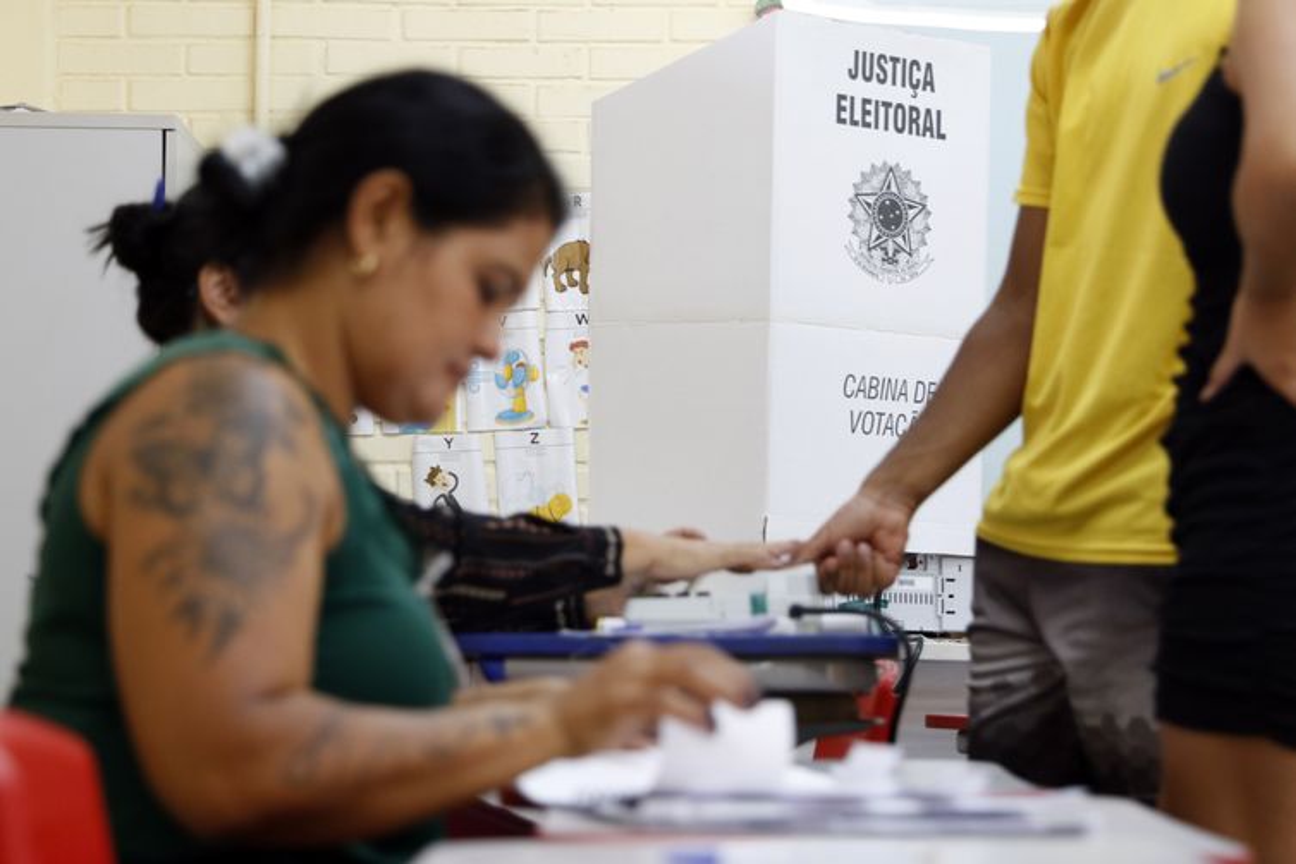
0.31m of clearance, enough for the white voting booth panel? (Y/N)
N
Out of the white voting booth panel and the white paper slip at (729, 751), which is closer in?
white paper slip
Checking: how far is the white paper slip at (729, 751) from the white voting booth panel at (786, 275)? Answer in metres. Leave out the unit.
1.88
